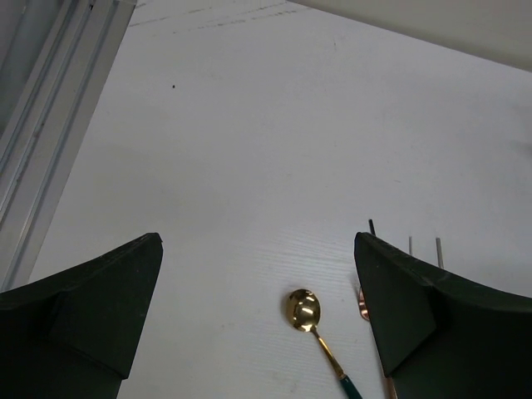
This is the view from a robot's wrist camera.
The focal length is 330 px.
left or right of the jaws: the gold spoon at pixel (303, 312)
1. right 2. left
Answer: 1. right
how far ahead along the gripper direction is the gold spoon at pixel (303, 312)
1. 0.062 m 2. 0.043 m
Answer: 2. 0.043 m
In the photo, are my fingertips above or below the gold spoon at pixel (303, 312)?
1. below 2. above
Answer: 2. above
